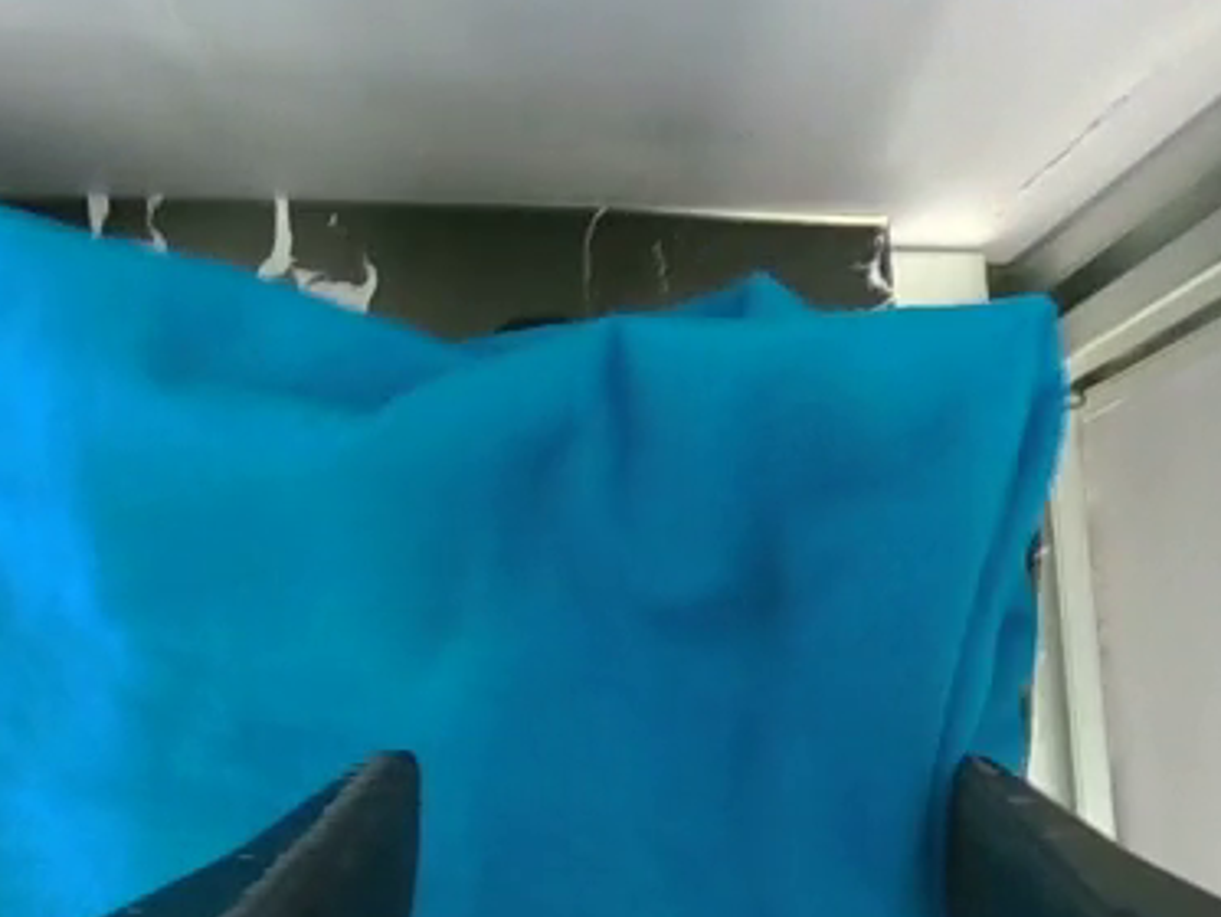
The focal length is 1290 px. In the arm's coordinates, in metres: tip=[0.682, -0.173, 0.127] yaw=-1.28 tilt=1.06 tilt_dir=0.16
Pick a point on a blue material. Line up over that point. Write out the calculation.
Blue material: pixel (47, 542)
Where the gripper would land: (663, 789)
Gap right in the image ≈ -0.076 m
Gap up in the image ≈ 0.031 m
Image right, in the arm's axes = (cos(yaw), sin(yaw)) = (cos(-1.28), sin(-1.28)) = (0.287, -0.958)
Image up, in the arm's axes = (-sin(yaw), cos(yaw)) = (0.958, 0.287)
Move = gap right * image right + gap up * image up = -0.076 * (0.287, -0.958) + 0.031 * (0.958, 0.287) = (0.008, 0.082) m
Target = tip + move = (0.682, -0.173) + (0.008, 0.082) = (0.690, -0.091) m
Length of the move = sqrt(0.008^2 + 0.082^2) = 0.082 m
Lined up before moving (within 0.02 m)? 0.082 >= 0.02, so no
